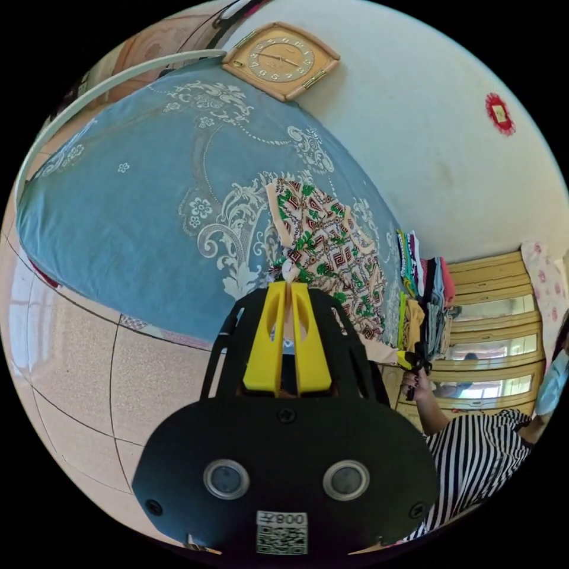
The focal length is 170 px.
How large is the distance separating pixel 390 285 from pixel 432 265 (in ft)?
2.749

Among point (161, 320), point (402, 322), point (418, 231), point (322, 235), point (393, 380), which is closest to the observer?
point (161, 320)

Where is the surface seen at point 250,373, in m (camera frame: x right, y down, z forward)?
(-0.015, 0.035, 0.065)

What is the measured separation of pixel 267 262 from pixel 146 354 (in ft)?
2.289

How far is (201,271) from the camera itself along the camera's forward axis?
0.239m

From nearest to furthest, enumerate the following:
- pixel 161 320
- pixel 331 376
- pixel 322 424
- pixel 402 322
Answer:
pixel 322 424, pixel 331 376, pixel 161 320, pixel 402 322

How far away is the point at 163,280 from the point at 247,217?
0.189 m

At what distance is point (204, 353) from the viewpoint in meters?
0.698

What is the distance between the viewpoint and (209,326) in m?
0.244

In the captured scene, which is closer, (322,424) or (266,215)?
(322,424)

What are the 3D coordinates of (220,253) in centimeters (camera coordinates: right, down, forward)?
(-11.0, -6.1, 26.2)

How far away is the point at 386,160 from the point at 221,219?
3.199 ft

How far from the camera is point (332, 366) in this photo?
0.223ft

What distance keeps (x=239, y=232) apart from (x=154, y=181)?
18.4 centimetres

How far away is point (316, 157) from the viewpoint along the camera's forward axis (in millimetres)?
488

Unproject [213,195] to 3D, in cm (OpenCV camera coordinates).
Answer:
(-13.3, -17.1, 25.8)

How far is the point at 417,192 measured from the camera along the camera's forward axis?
755 mm

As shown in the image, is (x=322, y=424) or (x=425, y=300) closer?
(x=322, y=424)

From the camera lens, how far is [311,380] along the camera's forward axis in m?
0.063

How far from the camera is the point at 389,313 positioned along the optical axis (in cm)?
70.6

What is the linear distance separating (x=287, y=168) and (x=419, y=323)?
1.193 m

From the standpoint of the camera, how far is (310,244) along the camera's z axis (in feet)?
1.251

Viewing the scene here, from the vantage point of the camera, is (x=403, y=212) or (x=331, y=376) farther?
(x=403, y=212)
